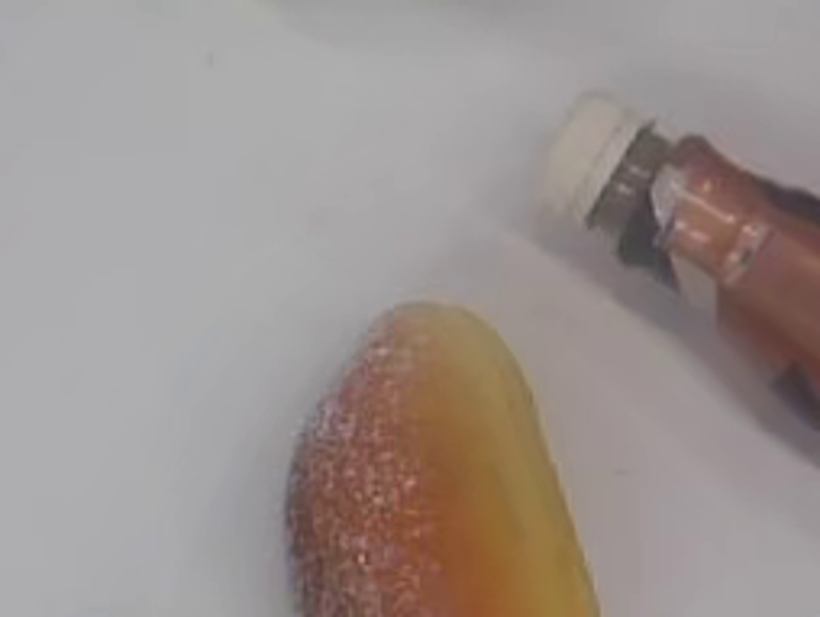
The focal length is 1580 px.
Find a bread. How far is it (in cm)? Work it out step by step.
Pixel: (440, 576)
Edges: (302, 613), (573, 526)
Span in the image = sqrt((573 - 302)^2 + (613 - 526)^2) = 285 px
True span: about 6.1 cm
Distance = focal length * true span / span in the image = 1580 * 6.1 / 285 = 33.8 cm
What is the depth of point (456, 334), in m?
0.362
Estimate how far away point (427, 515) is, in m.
0.331
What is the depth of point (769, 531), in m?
0.405
